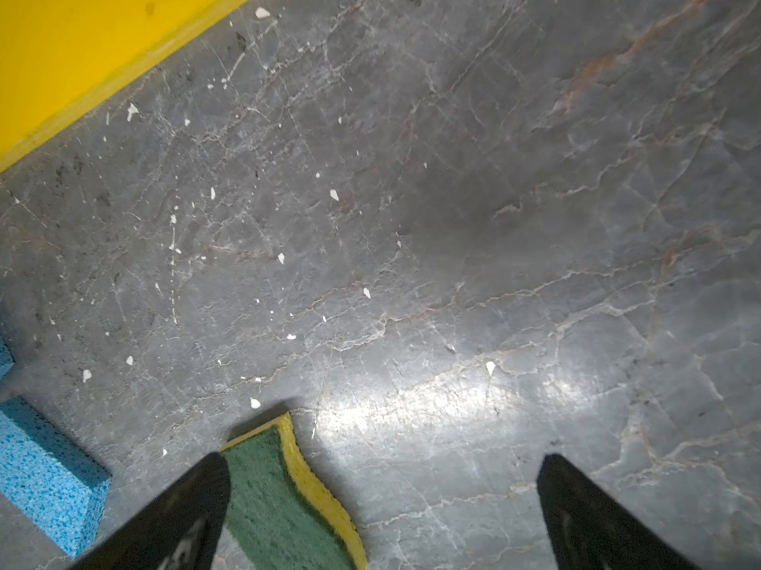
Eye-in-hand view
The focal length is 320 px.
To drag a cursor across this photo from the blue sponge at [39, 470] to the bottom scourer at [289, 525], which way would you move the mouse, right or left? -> Right.
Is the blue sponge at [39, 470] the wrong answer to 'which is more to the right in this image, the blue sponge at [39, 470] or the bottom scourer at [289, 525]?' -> Yes.
